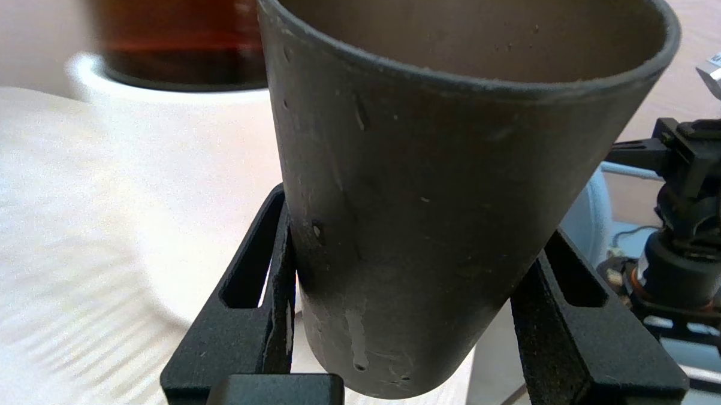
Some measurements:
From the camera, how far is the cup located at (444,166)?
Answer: The camera is 53 mm from the cup located at (444,166).
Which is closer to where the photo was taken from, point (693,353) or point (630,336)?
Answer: Point (630,336) is nearer the lens.
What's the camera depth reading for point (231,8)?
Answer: Roughly 252 mm from the viewpoint.
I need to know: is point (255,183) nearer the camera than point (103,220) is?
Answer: yep
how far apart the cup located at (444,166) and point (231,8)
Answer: Around 252 mm, point to point.
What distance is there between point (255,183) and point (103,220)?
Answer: It's about 381 mm.
